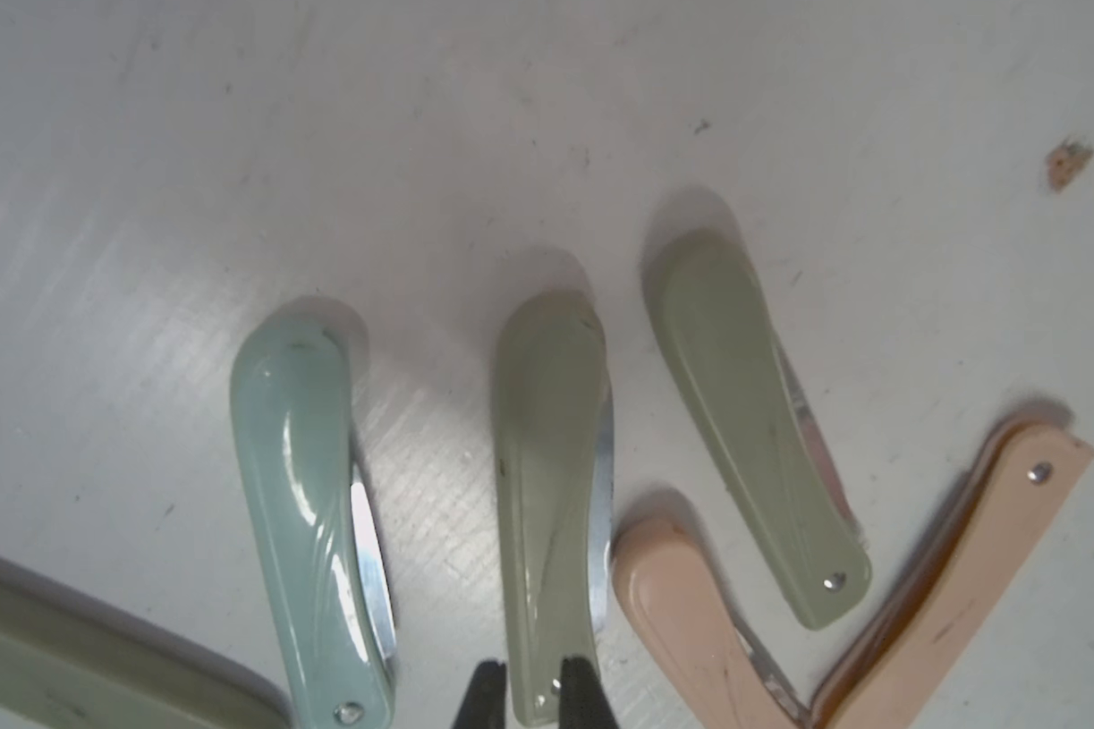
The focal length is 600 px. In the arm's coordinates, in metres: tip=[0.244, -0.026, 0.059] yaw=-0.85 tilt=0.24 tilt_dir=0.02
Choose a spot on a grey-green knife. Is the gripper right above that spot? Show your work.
Grey-green knife: at (552, 502)
Spot straight below the gripper: (462, 508)
Offset right in the image ~ 0.019 m
Offset up in the image ~ 0.005 m
Image right, in the arm's axes = (cos(yaw), sin(yaw)) = (cos(-0.85), sin(-0.85)) = (0.660, -0.751)
Image up, in the arm's axes = (-sin(yaw), cos(yaw)) = (0.751, 0.660)
Move = offset right * image right + offset up * image up = 0.019 * (0.660, -0.751) + 0.005 * (0.751, 0.660) = (0.016, -0.011) m
Target = tip + move = (0.244, -0.026) + (0.016, -0.011) = (0.260, -0.037) m
Distance to move = sqrt(0.016**2 + (-0.011)**2) = 0.019 m
Lined up (within 0.02 m)? 0.019 < 0.02, so yes
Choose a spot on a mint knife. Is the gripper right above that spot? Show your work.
Mint knife: at (310, 529)
Spot straight below the gripper: (462, 508)
Offset right in the image ~ -0.033 m
Offset up in the image ~ 0.001 m
Image right, in the arm's axes = (cos(yaw), sin(yaw)) = (cos(-0.85), sin(-0.85)) = (0.660, -0.751)
Image up, in the arm's axes = (-sin(yaw), cos(yaw)) = (0.751, 0.660)
Move = offset right * image right + offset up * image up = -0.033 * (0.660, -0.751) + 0.001 * (0.751, 0.660) = (-0.021, 0.025) m
Target = tip + move = (0.244, -0.026) + (-0.021, 0.025) = (0.223, -0.001) m
Distance to move = sqrt((-0.021)**2 + 0.025**2) = 0.033 m
Lined up (within 0.02 m)? 0.033 >= 0.02, so no
